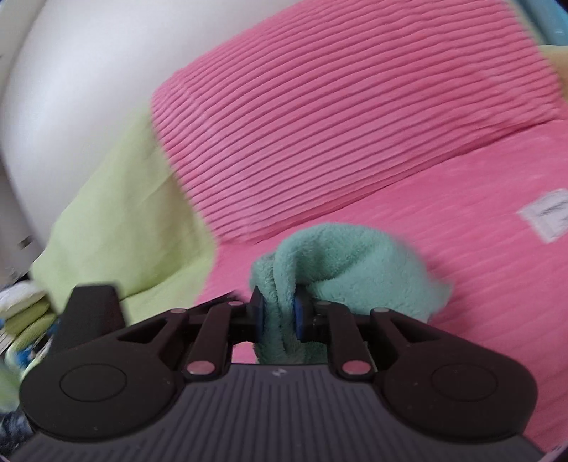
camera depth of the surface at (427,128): 35 centimetres.
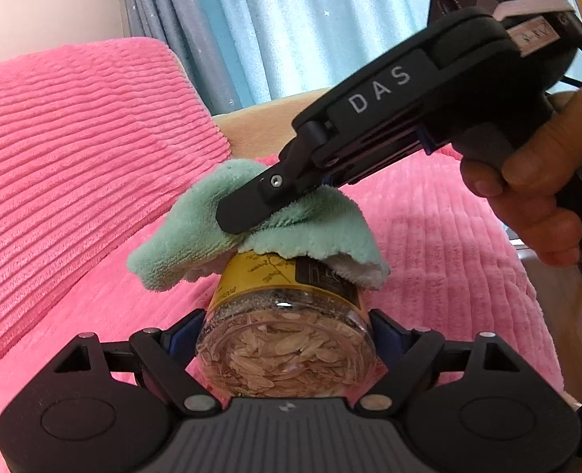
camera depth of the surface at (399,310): 18 centimetres.
